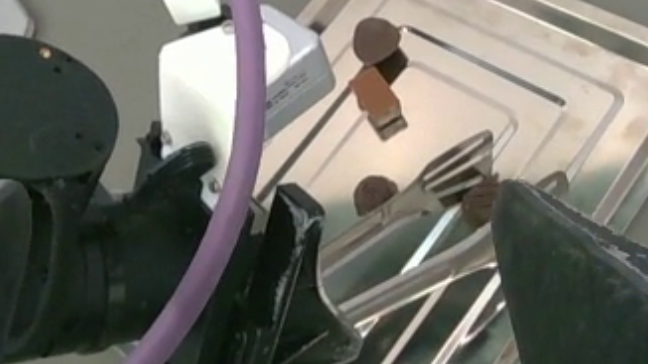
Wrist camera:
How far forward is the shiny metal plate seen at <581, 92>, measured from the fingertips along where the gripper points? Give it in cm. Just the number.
22.5
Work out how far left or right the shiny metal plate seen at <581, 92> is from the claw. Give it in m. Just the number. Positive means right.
0.191
